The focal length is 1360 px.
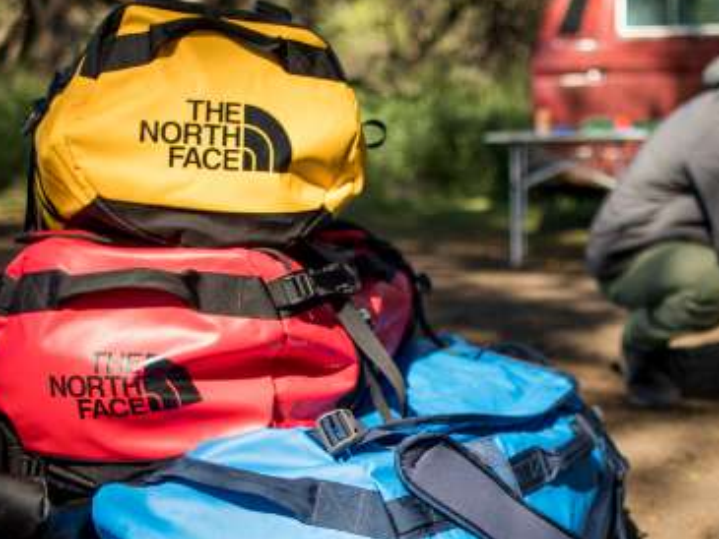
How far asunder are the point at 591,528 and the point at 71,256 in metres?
1.34

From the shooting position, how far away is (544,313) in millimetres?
7157

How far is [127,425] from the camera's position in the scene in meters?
3.01

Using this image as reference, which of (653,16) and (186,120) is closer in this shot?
(186,120)

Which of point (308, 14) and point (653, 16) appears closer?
point (653, 16)

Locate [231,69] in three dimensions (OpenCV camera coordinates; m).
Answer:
(-0.29, -0.47, 3.22)

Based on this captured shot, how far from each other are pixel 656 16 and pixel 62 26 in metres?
8.67

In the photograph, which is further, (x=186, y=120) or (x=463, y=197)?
(x=463, y=197)

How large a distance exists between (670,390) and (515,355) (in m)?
1.48

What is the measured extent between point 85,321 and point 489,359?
3.58ft

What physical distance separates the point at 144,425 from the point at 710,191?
7.93ft

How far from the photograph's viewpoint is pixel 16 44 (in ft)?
72.4

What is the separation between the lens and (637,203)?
5.03 metres

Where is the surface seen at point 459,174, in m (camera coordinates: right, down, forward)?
(1.01, -0.96, 13.58)

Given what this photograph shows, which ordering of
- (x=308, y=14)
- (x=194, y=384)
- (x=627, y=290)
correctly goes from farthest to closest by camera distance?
(x=308, y=14) > (x=627, y=290) > (x=194, y=384)

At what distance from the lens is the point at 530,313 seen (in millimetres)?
7165

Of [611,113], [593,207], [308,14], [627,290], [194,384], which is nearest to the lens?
[194,384]

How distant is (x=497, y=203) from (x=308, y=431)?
10.2 m

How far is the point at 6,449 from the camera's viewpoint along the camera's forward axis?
3.13 meters

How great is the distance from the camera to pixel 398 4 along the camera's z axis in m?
24.7

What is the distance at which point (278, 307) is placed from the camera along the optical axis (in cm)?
301

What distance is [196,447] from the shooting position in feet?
9.63

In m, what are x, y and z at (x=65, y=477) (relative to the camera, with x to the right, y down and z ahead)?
(-0.64, 0.46, 3.10)
